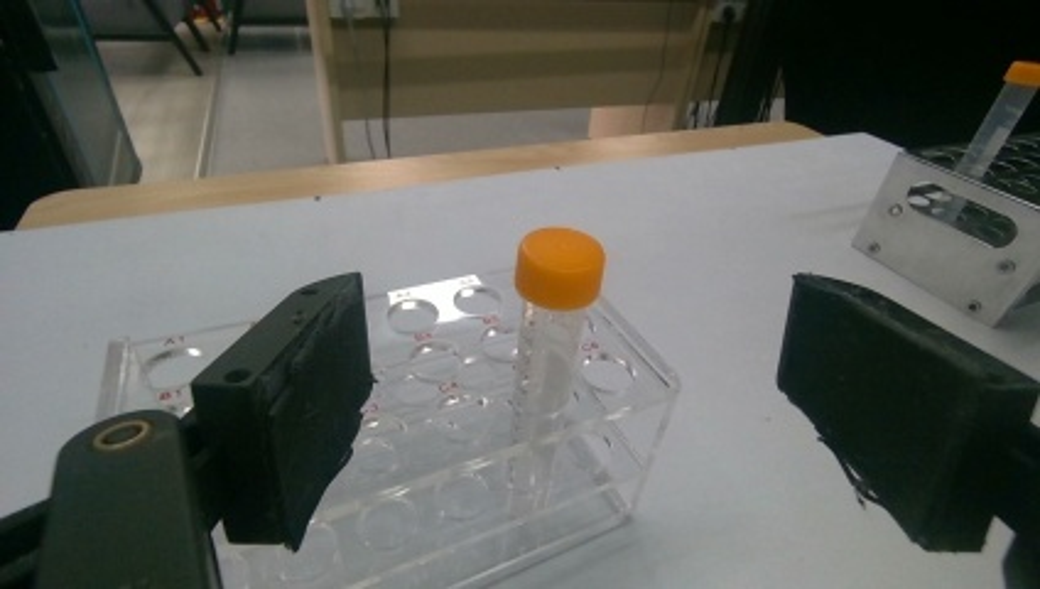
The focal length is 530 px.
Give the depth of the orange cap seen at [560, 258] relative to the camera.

124 mm.

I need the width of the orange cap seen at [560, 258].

20 mm.

